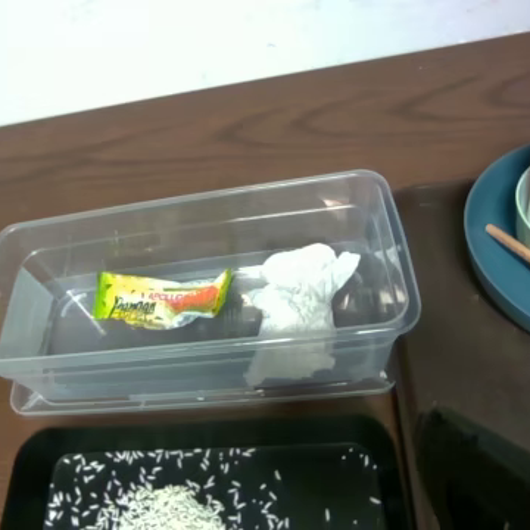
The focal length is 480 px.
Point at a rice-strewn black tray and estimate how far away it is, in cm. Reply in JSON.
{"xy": [331, 454], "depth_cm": 34.1}
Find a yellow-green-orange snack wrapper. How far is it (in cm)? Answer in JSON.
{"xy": [158, 304], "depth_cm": 42.4}
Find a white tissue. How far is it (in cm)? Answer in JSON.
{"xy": [305, 273], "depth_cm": 39.4}
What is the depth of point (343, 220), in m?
0.38
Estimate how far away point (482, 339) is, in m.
0.36
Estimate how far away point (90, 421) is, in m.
0.40
